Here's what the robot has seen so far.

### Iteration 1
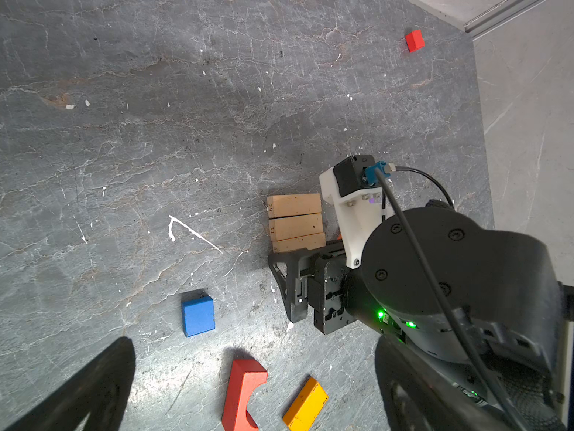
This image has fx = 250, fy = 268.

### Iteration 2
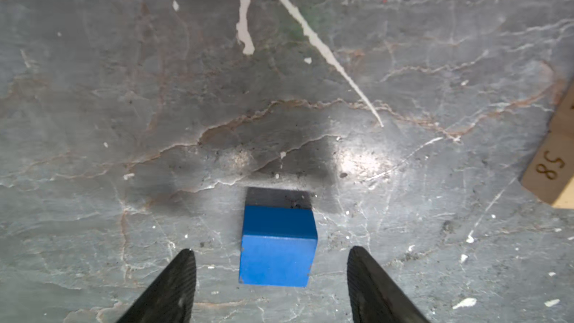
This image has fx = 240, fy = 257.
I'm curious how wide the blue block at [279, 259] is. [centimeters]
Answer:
2.9 centimeters wide.
